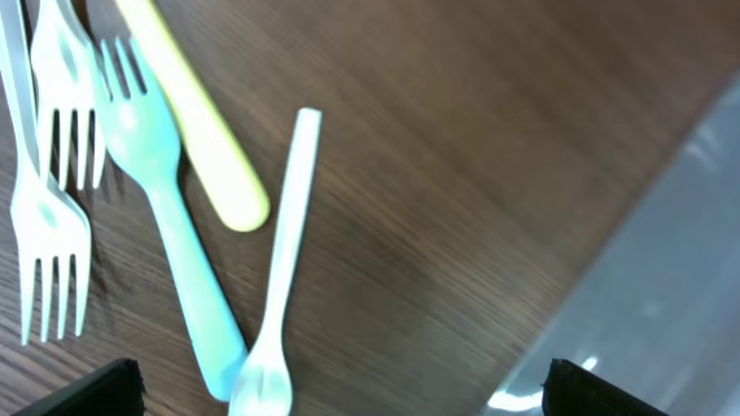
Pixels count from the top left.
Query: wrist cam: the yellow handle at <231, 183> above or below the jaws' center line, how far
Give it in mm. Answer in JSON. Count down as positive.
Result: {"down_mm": -13}
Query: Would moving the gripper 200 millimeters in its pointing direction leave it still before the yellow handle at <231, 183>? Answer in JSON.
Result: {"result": false}
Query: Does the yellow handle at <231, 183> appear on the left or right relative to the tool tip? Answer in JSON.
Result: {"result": "left"}
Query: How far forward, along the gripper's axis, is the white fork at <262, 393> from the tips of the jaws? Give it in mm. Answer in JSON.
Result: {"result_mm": 63}
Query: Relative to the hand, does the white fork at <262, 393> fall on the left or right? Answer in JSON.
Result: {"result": "left"}
